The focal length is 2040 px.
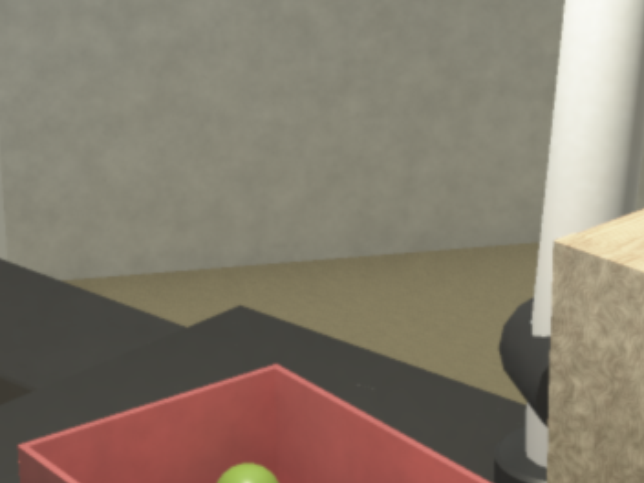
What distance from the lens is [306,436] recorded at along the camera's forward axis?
1783 millimetres

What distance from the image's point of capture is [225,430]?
178.5 cm

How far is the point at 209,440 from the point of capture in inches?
69.95

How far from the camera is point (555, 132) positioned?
171.7 centimetres

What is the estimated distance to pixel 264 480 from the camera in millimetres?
1738
